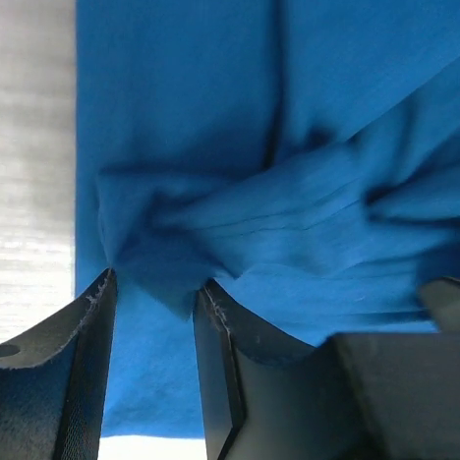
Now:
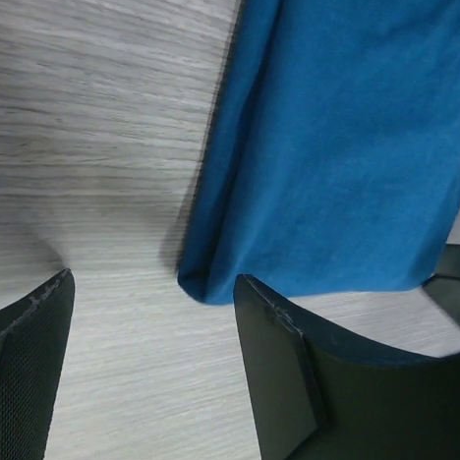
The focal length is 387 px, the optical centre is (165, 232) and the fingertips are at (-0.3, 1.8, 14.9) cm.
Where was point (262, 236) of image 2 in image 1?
[129, 394]
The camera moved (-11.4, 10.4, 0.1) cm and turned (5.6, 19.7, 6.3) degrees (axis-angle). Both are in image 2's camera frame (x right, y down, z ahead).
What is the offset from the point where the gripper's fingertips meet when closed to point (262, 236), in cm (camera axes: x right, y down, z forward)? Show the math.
Match in image 1: (129, 394)
Lens distortion: small
With the camera's turn undone = (129, 394) rotated by (-5.6, -19.7, -6.3) degrees = (3, 470)
Disparity in x = 3 - 262 = -259 px
Pixels from centre = 3 - 165 = -162 px
Depth = (focal length × move right - pixels from centre × move ahead) / disparity = (387 × (-11.4) - (-162) × 0.1) / (-259) = (-4411.8 - (-16.2)) / (-259) = -4395.6 / (-259) = 17.0 cm
Right of the camera = (x - centre x) × depth / focal length = (262 - 165) × 17.0 / 387 = 4.3 cm
Down from the camera = (y - centre y) × depth / focal length = (236 - 232) × 17.0 / 387 = 0.2 cm
From the fingertips = (right, down, depth) - fingertips = (4.3, 0.2, 17.0) - (-0.3, 1.8, 14.9) = (4.6, -1.6, 2.1) cm
If I closed now, would that point be between the fingertips? no
